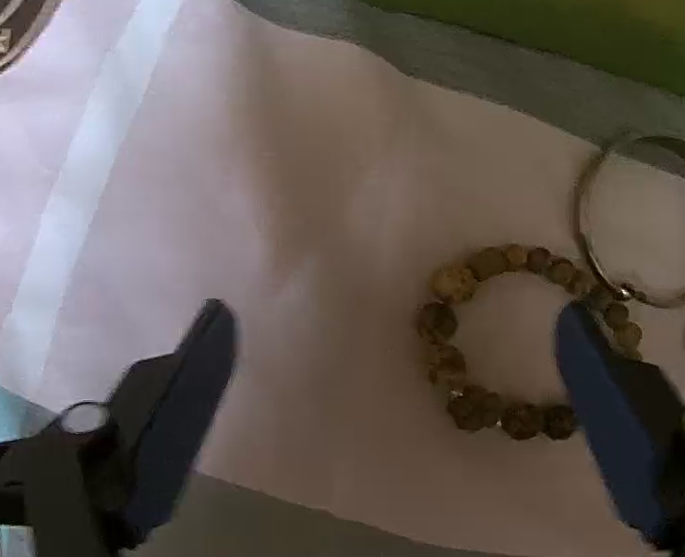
1. Which is farther away in this picture, pixel 150,463 or pixel 597,554?
pixel 597,554
2. For this image, determine the depth of pixel 675,122. Measure in mm. Leave out the unit.
171
3. depth from camera for pixel 499,226
Measure in mm. Leave out the unit.
162
